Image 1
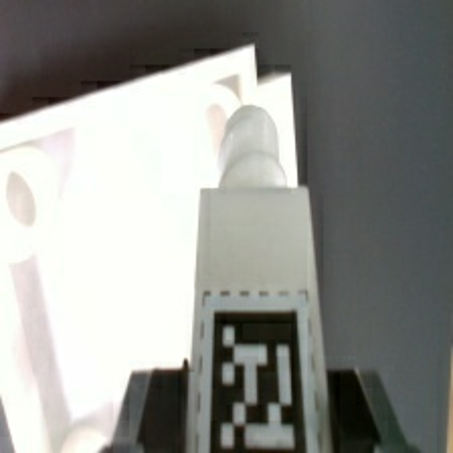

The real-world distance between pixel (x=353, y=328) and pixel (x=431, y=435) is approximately 0.115 m.
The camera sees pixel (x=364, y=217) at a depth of 0.245 m.
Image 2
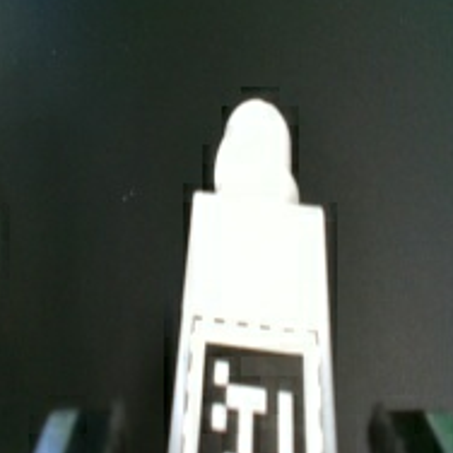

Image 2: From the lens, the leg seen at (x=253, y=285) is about 0.081 m away.
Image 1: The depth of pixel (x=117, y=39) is 0.191 m.
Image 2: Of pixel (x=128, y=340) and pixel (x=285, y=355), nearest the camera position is pixel (x=285, y=355).
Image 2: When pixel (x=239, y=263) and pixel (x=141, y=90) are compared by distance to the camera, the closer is pixel (x=239, y=263).
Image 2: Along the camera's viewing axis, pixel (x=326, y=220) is 0.126 m out.
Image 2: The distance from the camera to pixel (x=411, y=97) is 0.148 m.
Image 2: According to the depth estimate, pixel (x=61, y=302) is 0.113 m from the camera.
